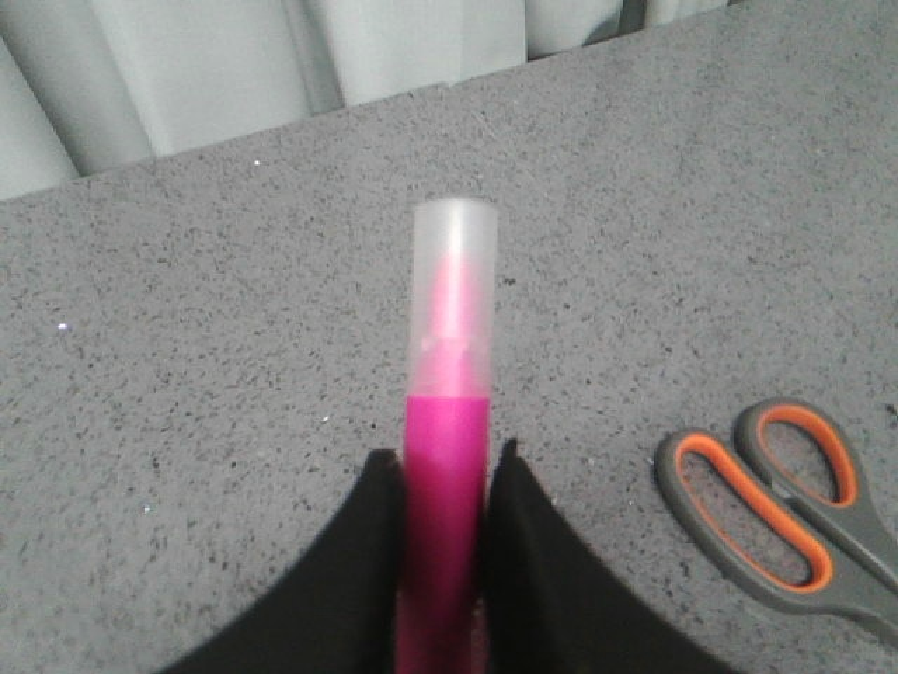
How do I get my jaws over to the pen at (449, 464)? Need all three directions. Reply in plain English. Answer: 0 mm to the right, 13 mm up and 8 mm back, relative to the hand.
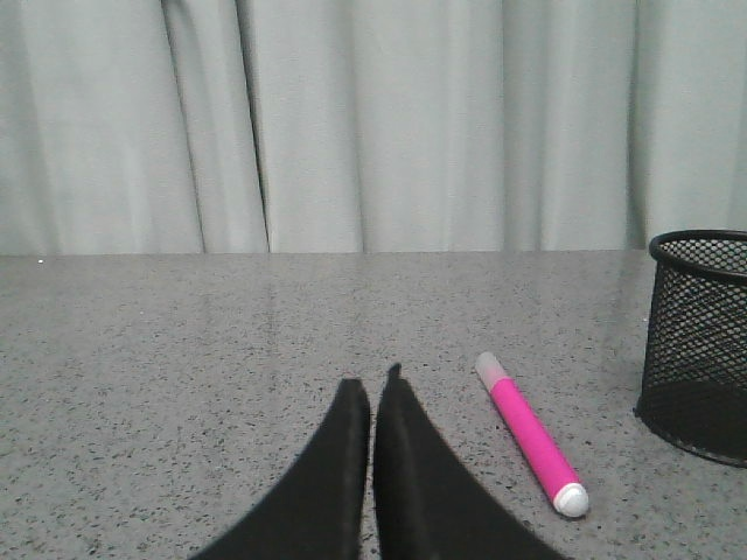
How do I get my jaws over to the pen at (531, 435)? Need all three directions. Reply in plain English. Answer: 80 mm to the right, 110 mm down and 137 mm forward, relative to the hand.
